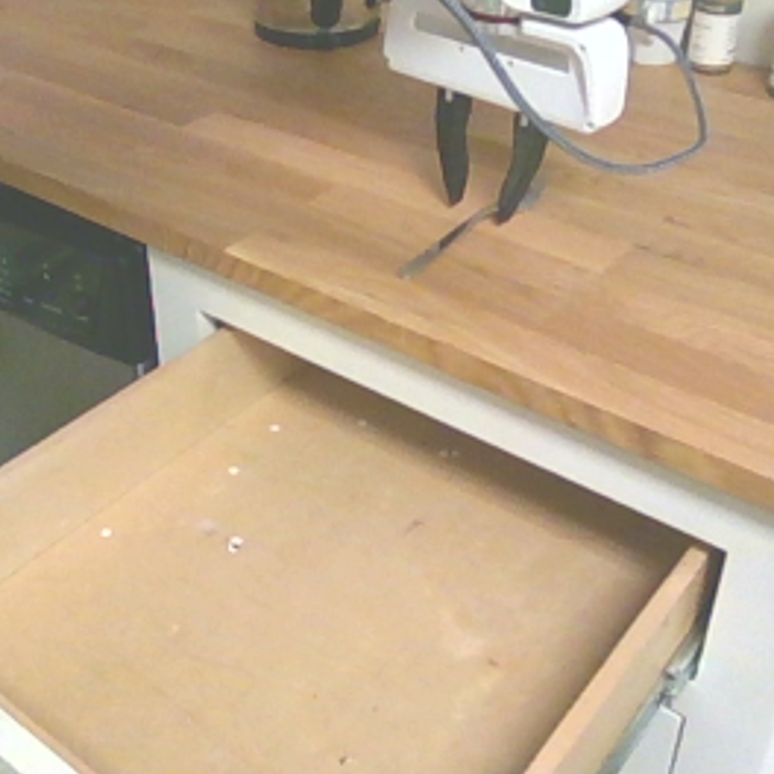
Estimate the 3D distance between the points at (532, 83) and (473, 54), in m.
0.054
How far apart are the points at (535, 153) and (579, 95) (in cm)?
7.3
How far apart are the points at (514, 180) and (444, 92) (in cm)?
8.9
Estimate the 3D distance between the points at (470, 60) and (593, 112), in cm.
10.9
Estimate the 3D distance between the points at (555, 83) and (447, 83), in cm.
9.9
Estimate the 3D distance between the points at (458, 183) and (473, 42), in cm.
12.3
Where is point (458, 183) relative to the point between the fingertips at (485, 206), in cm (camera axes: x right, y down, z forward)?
-2.0, -2.0, 0.7
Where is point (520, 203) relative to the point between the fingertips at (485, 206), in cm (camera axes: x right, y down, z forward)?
2.2, 0.0, -3.2
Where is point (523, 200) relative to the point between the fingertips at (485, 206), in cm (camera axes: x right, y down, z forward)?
2.5, -0.2, -3.1
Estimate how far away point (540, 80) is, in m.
0.812
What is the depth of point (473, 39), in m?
0.845
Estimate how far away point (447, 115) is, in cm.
89.5
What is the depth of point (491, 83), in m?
0.844
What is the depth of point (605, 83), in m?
0.781
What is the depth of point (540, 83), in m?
0.813
